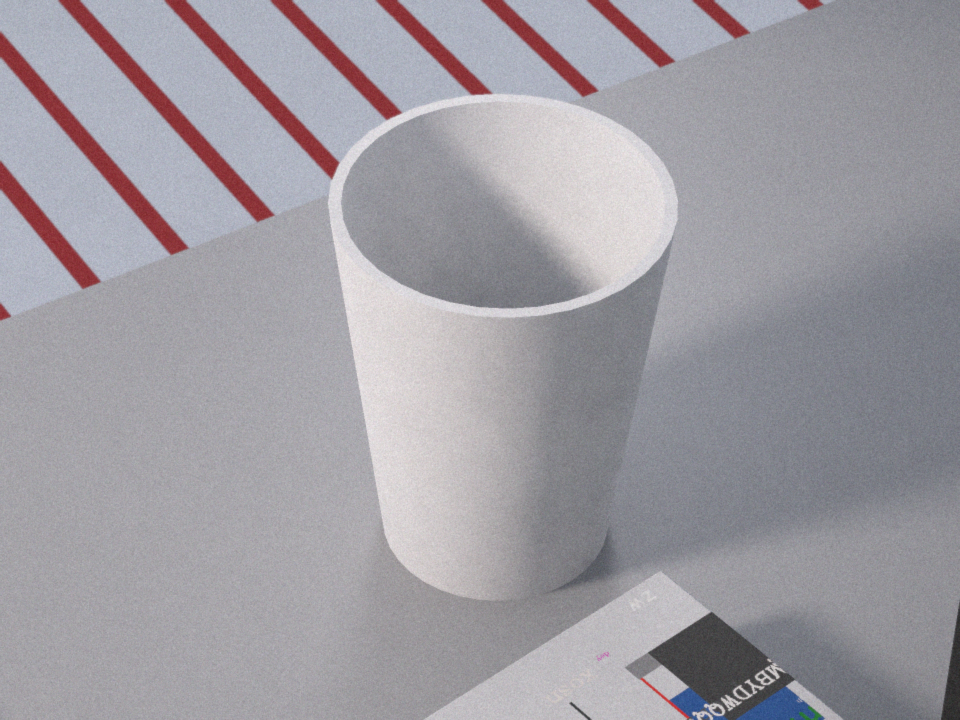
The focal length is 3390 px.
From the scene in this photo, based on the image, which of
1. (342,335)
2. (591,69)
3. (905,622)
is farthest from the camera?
(591,69)

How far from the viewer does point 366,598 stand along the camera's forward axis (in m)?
0.831

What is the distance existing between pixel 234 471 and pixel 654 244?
14.8 cm

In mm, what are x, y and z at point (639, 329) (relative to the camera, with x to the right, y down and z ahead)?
(37, -7, 782)

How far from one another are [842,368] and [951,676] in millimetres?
236

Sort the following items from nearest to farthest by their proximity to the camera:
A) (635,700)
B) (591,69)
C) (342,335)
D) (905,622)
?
(635,700) < (905,622) < (342,335) < (591,69)

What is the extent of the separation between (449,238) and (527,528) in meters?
0.075

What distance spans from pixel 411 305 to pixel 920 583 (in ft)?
0.532

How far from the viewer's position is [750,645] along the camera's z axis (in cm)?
78.2

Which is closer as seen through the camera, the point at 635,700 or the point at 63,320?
the point at 635,700

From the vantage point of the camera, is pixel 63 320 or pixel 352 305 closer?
pixel 352 305

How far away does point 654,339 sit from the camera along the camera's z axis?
903 millimetres

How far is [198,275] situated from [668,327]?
128mm

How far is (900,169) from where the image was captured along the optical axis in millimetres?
958

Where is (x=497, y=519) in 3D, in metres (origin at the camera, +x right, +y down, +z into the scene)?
(0.004, 0.038, 0.807)

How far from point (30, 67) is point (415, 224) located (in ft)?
4.326

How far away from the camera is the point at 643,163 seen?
0.796 metres

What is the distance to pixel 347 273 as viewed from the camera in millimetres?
775

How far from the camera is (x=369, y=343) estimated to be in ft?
2.570

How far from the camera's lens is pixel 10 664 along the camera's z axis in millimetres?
814

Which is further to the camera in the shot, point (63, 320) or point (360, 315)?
point (63, 320)

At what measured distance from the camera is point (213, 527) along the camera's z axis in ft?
2.785

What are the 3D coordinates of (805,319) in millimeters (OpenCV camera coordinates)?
(87, -11, 910)
